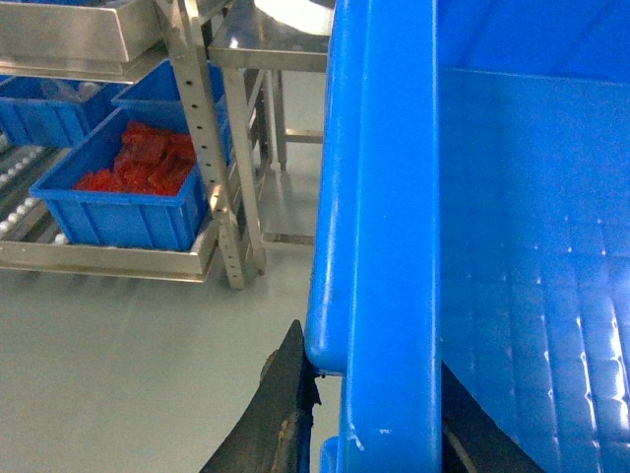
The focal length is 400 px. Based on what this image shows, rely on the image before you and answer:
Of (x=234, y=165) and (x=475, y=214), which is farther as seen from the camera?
(x=234, y=165)

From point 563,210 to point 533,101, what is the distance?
81 mm

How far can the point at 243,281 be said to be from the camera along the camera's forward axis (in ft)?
3.996

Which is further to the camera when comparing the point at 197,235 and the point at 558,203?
the point at 197,235

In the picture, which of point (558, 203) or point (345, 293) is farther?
point (558, 203)

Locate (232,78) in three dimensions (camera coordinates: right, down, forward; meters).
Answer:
(-0.192, -0.352, 0.833)

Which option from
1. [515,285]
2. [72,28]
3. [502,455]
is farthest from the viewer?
[72,28]

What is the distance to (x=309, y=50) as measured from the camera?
0.774 meters

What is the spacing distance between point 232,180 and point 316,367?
1035 mm

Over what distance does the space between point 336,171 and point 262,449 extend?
4.8 cm

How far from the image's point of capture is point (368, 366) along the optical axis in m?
0.065

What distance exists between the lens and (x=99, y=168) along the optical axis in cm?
108.7

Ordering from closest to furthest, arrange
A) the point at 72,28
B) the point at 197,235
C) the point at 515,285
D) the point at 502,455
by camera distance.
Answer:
the point at 502,455, the point at 515,285, the point at 72,28, the point at 197,235

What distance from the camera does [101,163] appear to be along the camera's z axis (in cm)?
109.6

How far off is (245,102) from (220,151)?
0.123 metres

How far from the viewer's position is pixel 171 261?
959 mm

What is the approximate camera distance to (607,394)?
0.215 m

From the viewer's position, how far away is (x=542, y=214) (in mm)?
247

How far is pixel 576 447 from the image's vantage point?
8.13 inches

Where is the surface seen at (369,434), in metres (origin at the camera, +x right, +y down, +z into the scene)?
(0.007, 0.029, 0.060)

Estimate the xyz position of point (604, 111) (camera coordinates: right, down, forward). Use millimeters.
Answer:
(194, -93, 274)

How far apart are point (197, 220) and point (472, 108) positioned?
843mm

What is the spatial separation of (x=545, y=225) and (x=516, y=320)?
0.064 metres
